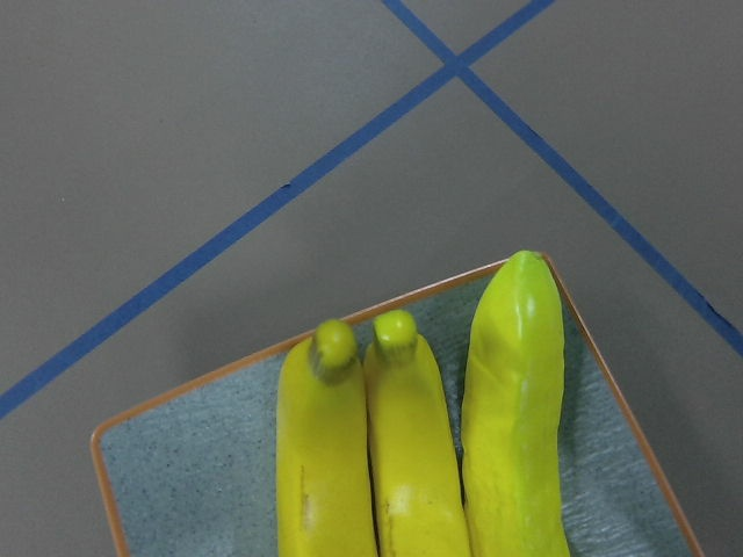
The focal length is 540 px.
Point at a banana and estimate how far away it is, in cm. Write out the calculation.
Position in the image: (422, 521)
Opposite edges: (369, 439), (450, 431)
Apparent span = √((450 - 369)² + (439 - 431)²) = 81 px
True span ≈ 3.3 cm
Distance = focal length · true span / apparent span = 540 · 3.3 / 81 = 22.0 cm
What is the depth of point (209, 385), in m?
0.223
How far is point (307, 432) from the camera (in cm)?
18.8
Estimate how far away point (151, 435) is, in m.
0.216
